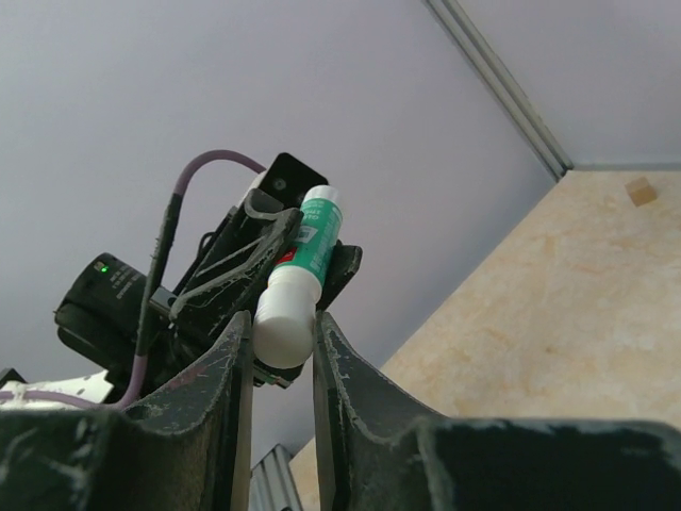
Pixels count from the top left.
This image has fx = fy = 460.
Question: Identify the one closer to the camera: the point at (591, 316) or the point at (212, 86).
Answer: point at (591, 316)

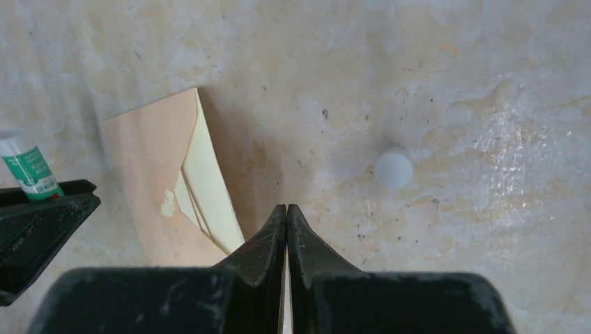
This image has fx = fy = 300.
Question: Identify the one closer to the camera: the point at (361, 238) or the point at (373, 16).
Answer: point at (373, 16)

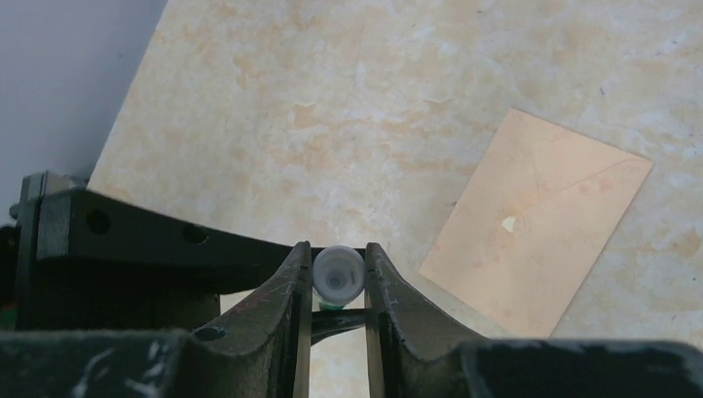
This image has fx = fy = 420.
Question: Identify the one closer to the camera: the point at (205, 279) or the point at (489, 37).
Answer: point at (205, 279)

